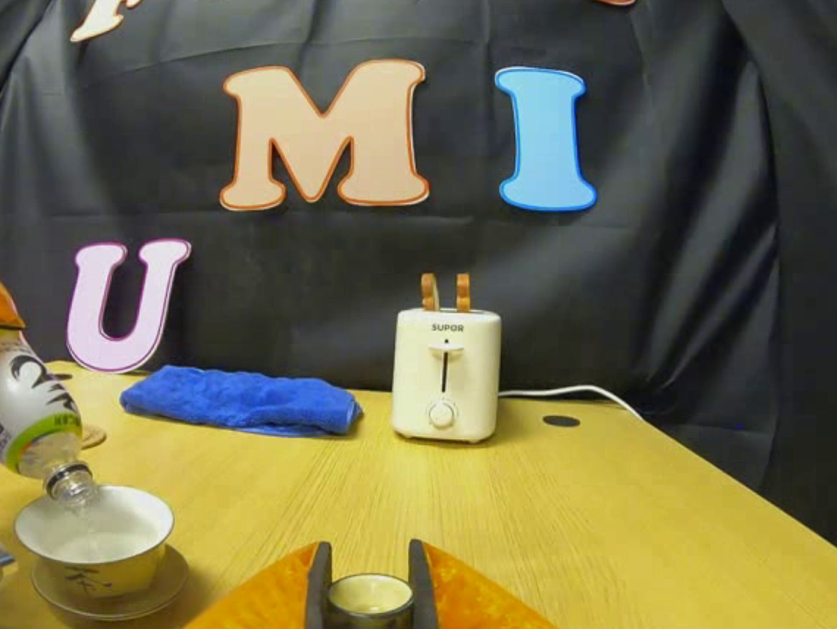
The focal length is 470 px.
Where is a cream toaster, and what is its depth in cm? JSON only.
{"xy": [445, 374], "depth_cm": 57.5}
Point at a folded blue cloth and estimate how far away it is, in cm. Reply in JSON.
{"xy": [243, 401], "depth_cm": 64.2}
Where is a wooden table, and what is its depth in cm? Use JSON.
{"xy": [635, 538], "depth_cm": 31.6}
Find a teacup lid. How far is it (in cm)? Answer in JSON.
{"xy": [369, 601], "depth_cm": 11.8}
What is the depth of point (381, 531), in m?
0.350
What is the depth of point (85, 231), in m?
0.915
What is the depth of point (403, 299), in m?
0.879
